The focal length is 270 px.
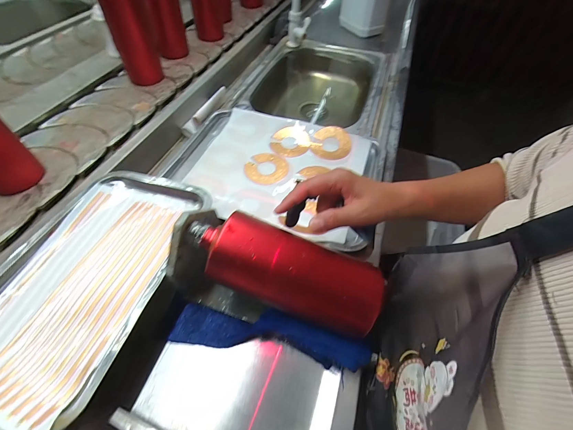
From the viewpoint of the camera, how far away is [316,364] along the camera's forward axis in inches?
12.68

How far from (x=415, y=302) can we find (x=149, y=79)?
75.3 cm

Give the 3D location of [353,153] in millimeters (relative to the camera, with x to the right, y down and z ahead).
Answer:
(133, -121, 529)

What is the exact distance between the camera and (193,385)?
310mm

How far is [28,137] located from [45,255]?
0.326m

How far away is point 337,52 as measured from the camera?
868mm

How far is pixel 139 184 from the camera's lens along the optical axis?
1.379 ft

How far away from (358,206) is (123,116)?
0.552 m

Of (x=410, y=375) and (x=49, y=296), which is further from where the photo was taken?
(x=49, y=296)

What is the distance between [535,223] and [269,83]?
0.862 m

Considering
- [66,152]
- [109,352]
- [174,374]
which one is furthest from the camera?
[66,152]

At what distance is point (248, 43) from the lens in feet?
2.804

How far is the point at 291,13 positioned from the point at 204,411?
3.243 feet

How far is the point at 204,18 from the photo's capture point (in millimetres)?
877

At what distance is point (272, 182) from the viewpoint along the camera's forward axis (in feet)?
1.651

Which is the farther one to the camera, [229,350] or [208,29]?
[208,29]

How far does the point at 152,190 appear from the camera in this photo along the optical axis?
0.415 m

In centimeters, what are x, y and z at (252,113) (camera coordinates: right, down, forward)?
(-7.6, -22.8, 59.8)

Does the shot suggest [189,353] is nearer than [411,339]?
No

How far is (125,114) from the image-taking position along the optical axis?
57.6 cm

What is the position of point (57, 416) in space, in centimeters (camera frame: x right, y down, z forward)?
(-20.2, 17.8, 23.6)

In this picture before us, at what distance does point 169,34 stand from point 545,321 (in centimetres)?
91.1

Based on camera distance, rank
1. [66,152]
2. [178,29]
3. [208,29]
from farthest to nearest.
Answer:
[208,29] → [178,29] → [66,152]
